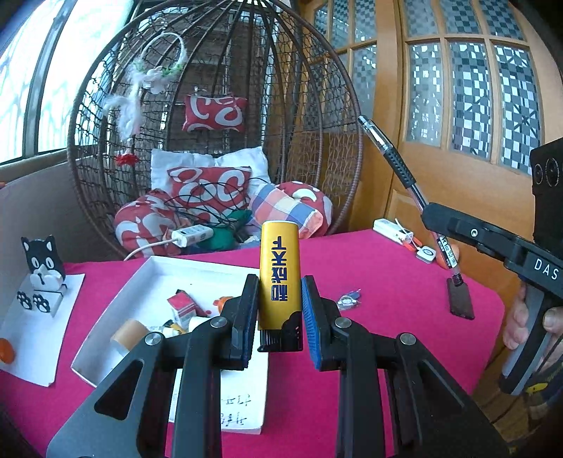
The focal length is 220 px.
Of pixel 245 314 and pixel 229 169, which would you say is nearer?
pixel 245 314

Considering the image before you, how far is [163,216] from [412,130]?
0.911m

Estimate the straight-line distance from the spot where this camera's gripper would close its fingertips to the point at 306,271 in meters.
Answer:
0.377

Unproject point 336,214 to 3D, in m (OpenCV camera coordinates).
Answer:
(0.204, -0.056, 0.746)

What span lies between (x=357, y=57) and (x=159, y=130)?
1.002 m

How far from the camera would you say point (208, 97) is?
2.858ft

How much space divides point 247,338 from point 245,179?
3.103 ft

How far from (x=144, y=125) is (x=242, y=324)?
100.4 cm

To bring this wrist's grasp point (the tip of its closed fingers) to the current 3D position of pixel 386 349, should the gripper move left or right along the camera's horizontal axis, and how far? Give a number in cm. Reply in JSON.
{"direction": "right", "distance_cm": 4.1}

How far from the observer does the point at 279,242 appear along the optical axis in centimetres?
12.7

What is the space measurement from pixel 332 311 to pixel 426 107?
85.0 cm

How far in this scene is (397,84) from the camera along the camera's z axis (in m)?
0.594

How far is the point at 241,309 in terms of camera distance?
87mm

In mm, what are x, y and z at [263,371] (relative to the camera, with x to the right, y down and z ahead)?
(-17, 167, 220)

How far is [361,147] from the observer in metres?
0.713

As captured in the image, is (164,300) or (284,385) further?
(164,300)

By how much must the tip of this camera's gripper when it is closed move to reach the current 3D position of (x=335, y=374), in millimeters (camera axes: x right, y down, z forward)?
(82, 170, 123)

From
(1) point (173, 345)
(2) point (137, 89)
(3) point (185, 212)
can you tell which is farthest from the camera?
(3) point (185, 212)

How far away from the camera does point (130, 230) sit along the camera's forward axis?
0.455m

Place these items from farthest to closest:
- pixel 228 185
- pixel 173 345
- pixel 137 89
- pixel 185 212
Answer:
1. pixel 228 185
2. pixel 185 212
3. pixel 137 89
4. pixel 173 345

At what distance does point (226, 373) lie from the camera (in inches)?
9.41

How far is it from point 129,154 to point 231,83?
0.646 meters

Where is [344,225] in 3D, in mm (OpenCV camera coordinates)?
(304, -25, 971)

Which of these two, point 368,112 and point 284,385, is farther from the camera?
point 368,112

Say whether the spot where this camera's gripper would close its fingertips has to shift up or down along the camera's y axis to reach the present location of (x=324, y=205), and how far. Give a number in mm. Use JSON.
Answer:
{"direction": "up", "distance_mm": 115}

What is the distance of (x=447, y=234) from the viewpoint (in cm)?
10.9

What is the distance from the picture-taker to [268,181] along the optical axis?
3.367 feet
